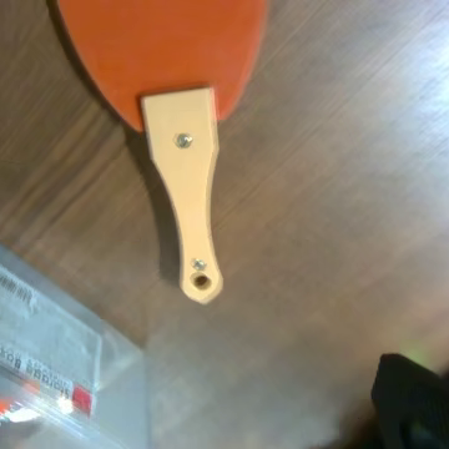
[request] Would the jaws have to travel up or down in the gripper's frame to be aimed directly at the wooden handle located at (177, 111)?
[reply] Move the gripper up.
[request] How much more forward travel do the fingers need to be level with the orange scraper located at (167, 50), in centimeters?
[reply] Close to 14.2 cm.
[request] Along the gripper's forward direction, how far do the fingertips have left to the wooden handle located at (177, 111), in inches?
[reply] Roughly 5.3 in ahead of the tips.
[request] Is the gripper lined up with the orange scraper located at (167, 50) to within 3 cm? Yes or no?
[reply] No.
